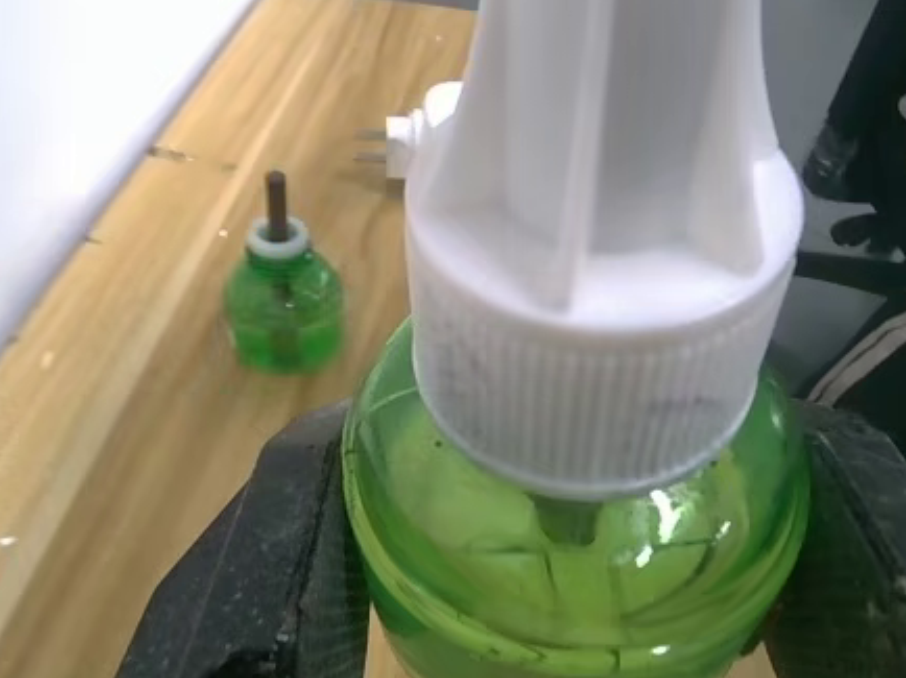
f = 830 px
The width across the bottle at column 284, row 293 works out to 4 centimeters.
